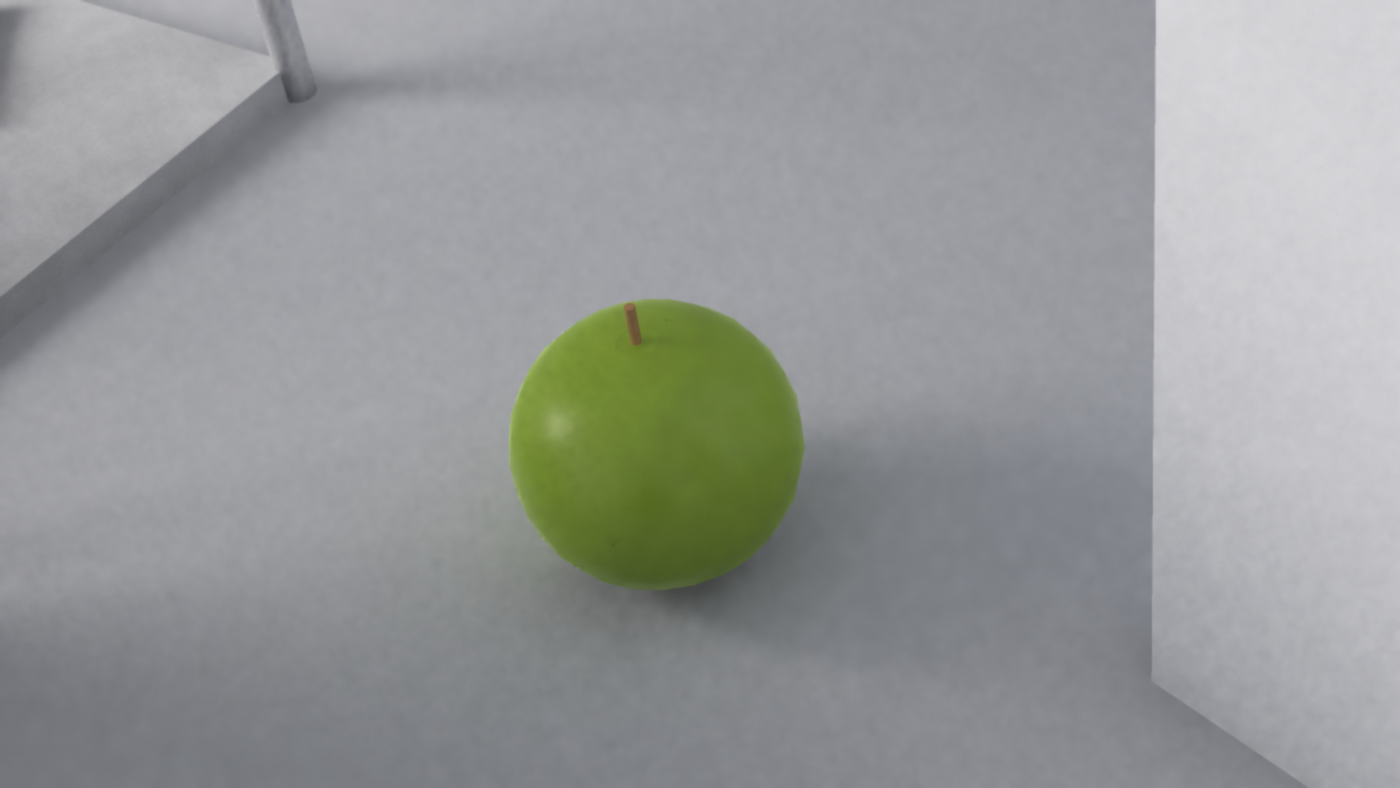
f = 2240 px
Operator: Measure the straight-line distance from the spot at pixel (1337, 288) to the spot at pixel (685, 407).
(A) 31.4 cm
(B) 15.6 cm
Robot: (B) 15.6 cm
Operator: Check whether the distance from the camera to the spot at pixel (1337, 288) is below 90 cm.
(A) No
(B) Yes
Robot: (B) Yes
Operator: The spot at pixel (1051, 188) — depth?
(A) 61.4 cm
(B) 29.2 cm
Robot: (A) 61.4 cm
Operator: How far from the camera would you say the spot at pixel (1216, 258) is?
(A) 39.2 cm
(B) 21.4 cm
Robot: (A) 39.2 cm
Operator: From the camera, how far is the spot at pixel (413, 532)?
(A) 14.3 cm
(B) 27.9 cm
(C) 7.3 cm
(D) 54.7 cm
Robot: (D) 54.7 cm
Operator: camera to the spot at pixel (685, 407) distance pls
(A) 26.9 cm
(B) 48.2 cm
(C) 86.4 cm
Robot: (B) 48.2 cm
